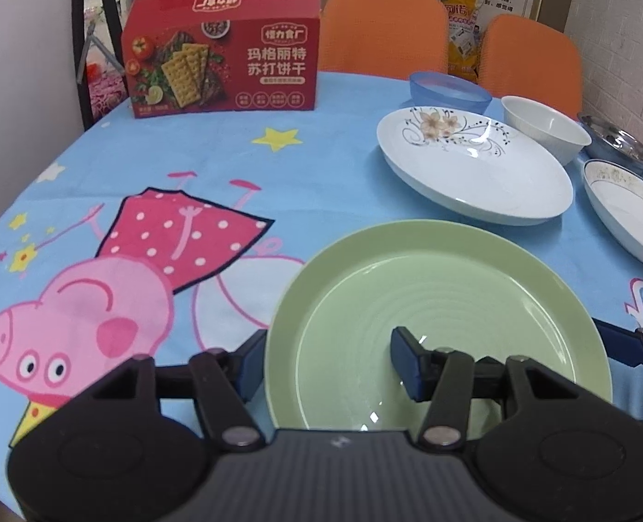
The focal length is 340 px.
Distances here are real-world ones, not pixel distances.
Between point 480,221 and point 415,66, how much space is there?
0.707 meters

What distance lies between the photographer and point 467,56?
3.321ft

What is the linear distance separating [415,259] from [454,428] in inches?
5.13

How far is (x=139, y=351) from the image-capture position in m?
0.155

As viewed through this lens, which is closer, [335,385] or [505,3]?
[335,385]

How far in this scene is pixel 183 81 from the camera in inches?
12.73

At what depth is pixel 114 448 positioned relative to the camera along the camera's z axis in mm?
51

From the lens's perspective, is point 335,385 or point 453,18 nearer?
point 335,385

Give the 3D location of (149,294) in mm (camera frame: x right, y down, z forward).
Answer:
(-100, 20, 181)

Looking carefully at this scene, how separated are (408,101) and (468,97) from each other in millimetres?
76

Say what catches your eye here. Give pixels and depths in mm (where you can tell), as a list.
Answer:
- gold-rimmed plate (641, 218)
- white flowered plate (475, 172): 282 mm
- blue cartoon tablecloth (148, 204): 229 mm
- red cracker box (222, 48): 299 mm
- blue bowl (448, 91)
- pale green plate (439, 310): 167 mm

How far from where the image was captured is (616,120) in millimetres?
711

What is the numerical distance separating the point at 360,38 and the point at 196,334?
33.69 inches

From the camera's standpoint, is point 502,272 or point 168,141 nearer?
point 502,272

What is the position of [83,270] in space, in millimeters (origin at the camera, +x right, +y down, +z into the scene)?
(-159, 7, 190)

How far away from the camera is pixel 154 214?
22.5 cm

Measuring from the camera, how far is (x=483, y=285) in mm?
174

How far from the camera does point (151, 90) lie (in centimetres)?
32.7
